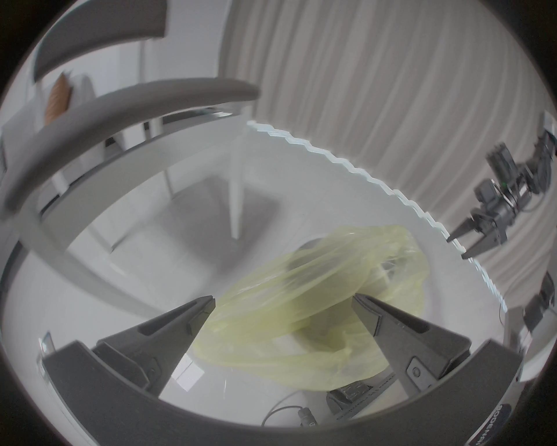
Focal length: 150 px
(1) What is the true 3D distance from point <233, 254> to point <188, 115>?
Solution: 186 cm.
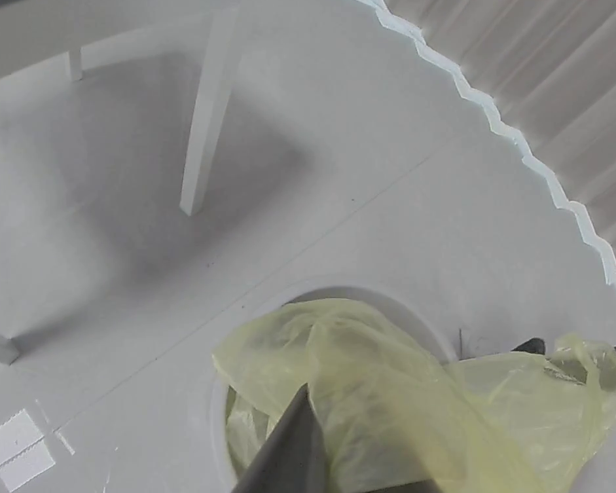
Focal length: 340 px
(2) What is the true 3D distance from point <293, 137> to point <571, 12>?
Solution: 106 cm.
